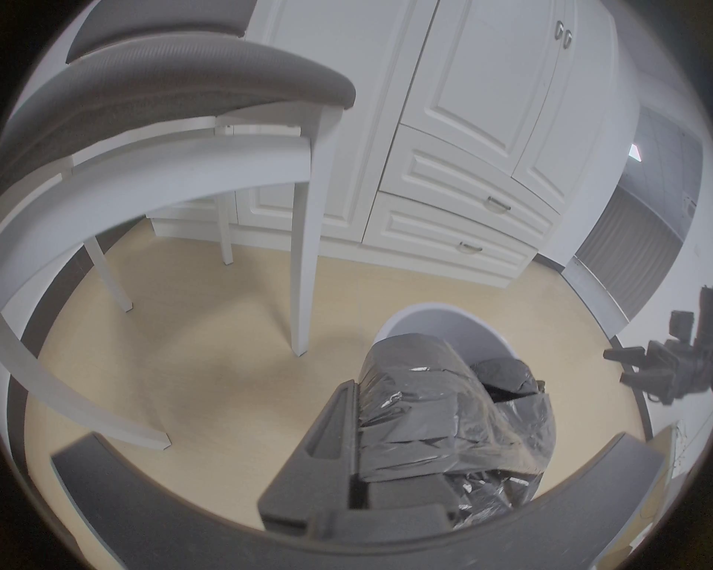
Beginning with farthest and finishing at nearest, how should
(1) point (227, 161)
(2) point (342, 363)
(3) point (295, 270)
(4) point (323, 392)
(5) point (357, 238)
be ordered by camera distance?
1. (5) point (357, 238)
2. (2) point (342, 363)
3. (4) point (323, 392)
4. (3) point (295, 270)
5. (1) point (227, 161)

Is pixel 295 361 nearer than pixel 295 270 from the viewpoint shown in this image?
No

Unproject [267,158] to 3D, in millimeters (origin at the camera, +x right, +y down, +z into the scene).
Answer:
(-66, -95, 120)

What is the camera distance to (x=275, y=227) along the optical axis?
0.557 metres

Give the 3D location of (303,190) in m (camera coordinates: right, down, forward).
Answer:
(-0.050, -0.091, 0.169)

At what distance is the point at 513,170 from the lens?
439 millimetres

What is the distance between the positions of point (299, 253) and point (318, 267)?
0.402m

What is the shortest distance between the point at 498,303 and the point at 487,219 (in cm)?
38.8

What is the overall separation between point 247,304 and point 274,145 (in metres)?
0.419

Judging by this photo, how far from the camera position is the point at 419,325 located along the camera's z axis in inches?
9.94

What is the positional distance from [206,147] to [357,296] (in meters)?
0.501

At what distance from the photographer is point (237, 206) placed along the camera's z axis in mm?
494

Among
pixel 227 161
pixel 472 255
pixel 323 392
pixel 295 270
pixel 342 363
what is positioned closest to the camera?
pixel 227 161

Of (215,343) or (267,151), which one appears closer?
(267,151)

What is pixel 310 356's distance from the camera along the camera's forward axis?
0.395 meters

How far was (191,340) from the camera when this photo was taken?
13.23 inches

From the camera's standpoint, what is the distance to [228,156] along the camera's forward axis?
3.86 inches

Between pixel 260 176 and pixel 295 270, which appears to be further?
pixel 295 270

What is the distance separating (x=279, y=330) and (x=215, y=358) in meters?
0.154

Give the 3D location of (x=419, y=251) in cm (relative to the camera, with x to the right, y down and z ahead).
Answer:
(22.0, -12.1, 65.4)

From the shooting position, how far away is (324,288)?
55.3cm

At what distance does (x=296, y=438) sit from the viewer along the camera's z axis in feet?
0.898

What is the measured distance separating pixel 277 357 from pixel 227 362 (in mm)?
107
